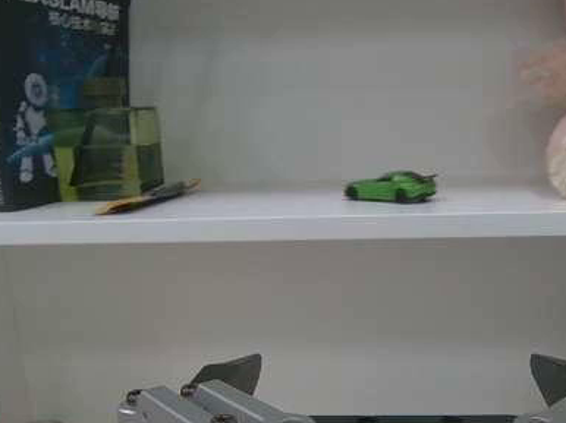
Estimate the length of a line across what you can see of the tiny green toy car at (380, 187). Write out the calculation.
Real size ≈ 7.7 cm
Edges: (346, 187), (436, 187)
Apparent size = 436 - 346 = 90 px
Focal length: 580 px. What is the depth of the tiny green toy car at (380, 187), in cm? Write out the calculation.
Distance from the camera = focal length × real size / apparent size = 580 × 7.7 / 90 = 49.6 cm
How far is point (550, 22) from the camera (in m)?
0.608
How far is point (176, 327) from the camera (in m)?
0.716
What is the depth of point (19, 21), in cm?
50.6
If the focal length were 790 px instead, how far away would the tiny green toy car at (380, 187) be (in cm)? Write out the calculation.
Distance from the camera = focal length × real size / apparent size = 790 × 7.7 / 90 = 67.6 cm
